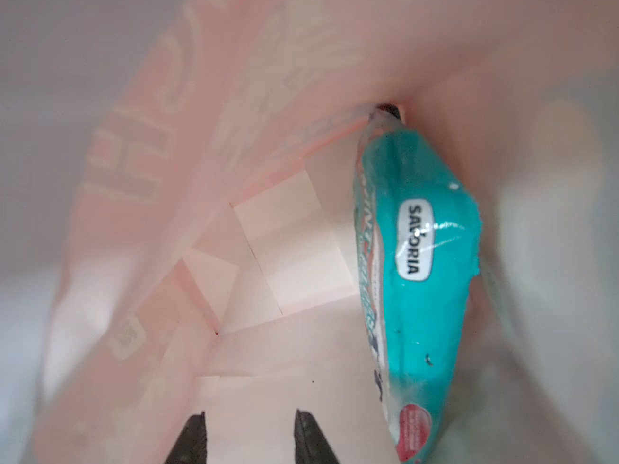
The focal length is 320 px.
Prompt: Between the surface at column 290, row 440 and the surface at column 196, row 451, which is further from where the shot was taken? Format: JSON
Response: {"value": "surface at column 290, row 440"}

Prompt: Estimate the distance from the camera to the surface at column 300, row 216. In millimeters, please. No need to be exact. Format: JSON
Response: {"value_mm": 239}

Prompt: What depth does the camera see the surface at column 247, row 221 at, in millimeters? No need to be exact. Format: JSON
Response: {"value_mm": 243}

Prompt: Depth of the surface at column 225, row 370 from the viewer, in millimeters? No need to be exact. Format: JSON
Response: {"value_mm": 252}

